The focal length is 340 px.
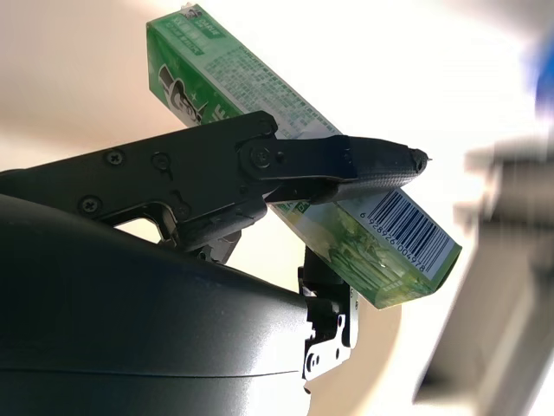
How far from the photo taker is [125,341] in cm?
5.5

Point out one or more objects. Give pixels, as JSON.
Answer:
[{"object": "slim green rectangular box", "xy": [280, 107]}]

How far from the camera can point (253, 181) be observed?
87 mm

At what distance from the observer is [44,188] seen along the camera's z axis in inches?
2.69

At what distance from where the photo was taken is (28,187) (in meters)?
0.07

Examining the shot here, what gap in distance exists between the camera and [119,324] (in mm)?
54

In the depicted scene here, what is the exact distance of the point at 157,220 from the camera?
8.4 centimetres

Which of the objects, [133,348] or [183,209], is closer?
[133,348]

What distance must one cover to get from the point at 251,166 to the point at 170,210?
2.3 cm

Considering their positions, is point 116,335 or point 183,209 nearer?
point 116,335

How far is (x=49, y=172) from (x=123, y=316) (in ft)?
0.12

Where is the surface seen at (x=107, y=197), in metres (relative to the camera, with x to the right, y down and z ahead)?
(-0.038, -0.003, 0.073)

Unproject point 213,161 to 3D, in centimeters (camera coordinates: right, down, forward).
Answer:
(-1.8, -1.2, 8.5)

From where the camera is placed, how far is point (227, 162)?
8.6cm

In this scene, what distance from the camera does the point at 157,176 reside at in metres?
0.08
